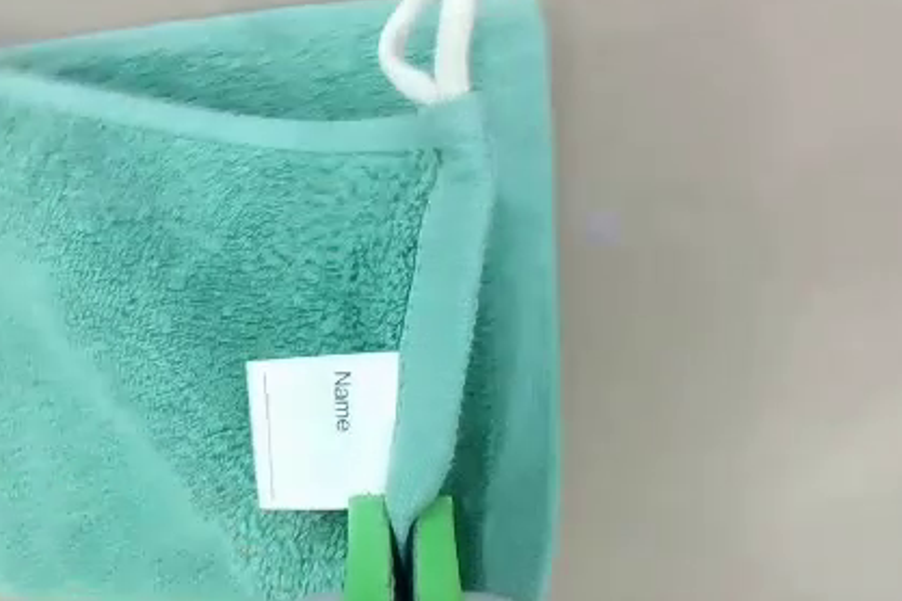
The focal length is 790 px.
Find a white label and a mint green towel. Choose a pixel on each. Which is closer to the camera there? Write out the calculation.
White label: at (321, 426), depth ≈ 14.6 cm
Mint green towel: at (52, 295), depth ≈ 20.7 cm
Depths: 14.6 < 20.7
Answer: white label
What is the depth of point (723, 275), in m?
0.214
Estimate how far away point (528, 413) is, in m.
0.206
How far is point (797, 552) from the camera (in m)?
0.235
